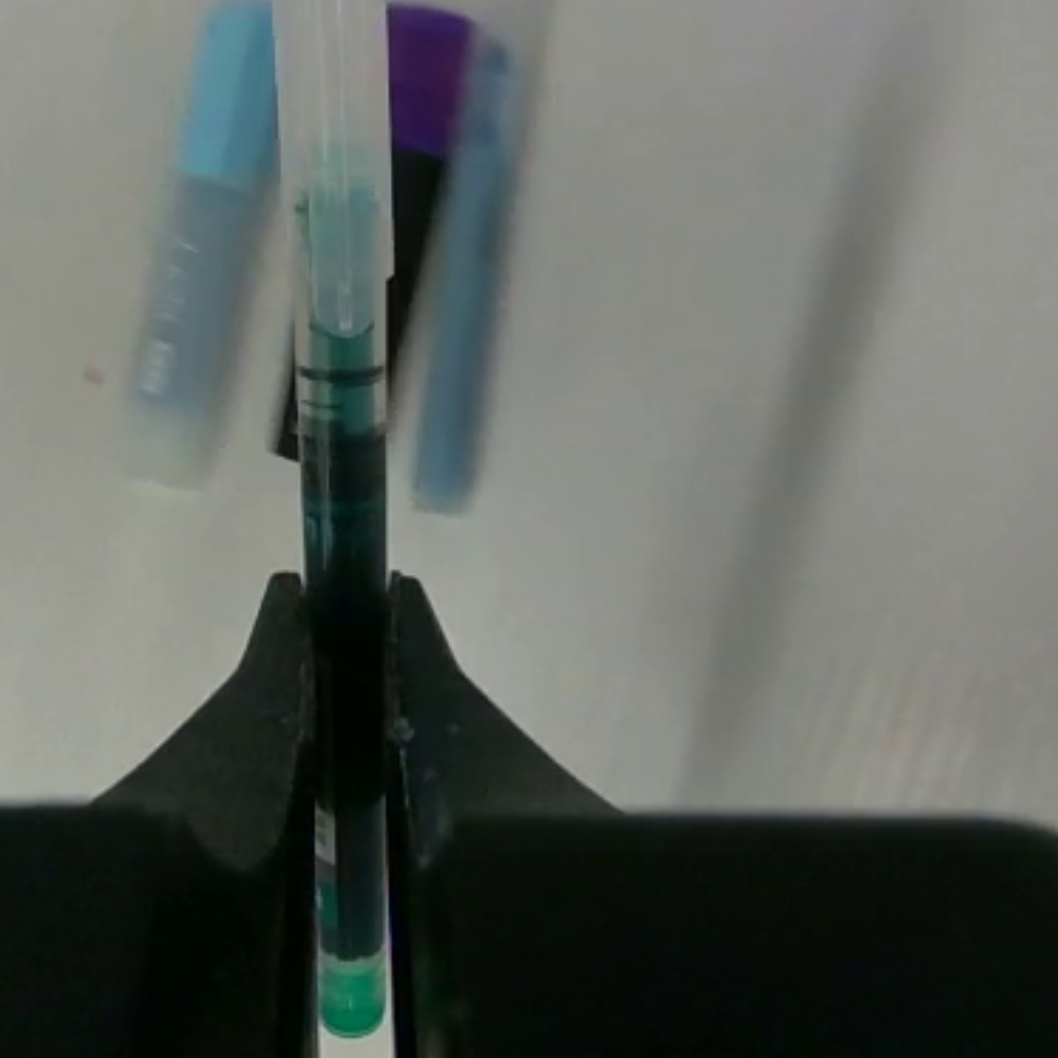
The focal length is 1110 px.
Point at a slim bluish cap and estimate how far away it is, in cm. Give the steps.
Position in the image: (225, 146)
Edges: (221, 182), (254, 1)
Apparent span = √((254 - 221)² + (182 - 1)²) = 184 px
Real span ≈ 4.3 cm
Distance from the camera = focal length · real span / apparent span = 1110 · 4.3 / 184 = 25.9 cm
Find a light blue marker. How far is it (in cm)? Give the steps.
Position in the image: (472, 225)
Edges: (437, 511), (496, 44)
Apparent span = √((496 - 437)² + (511 - 44)²) = 471 px
Real span ≈ 10.6 cm
Distance from the camera = focal length · real span / apparent span = 1110 · 10.6 / 471 = 25.0 cm
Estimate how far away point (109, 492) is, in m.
0.28
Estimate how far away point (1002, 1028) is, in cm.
3.1
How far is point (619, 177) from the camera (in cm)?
24.2
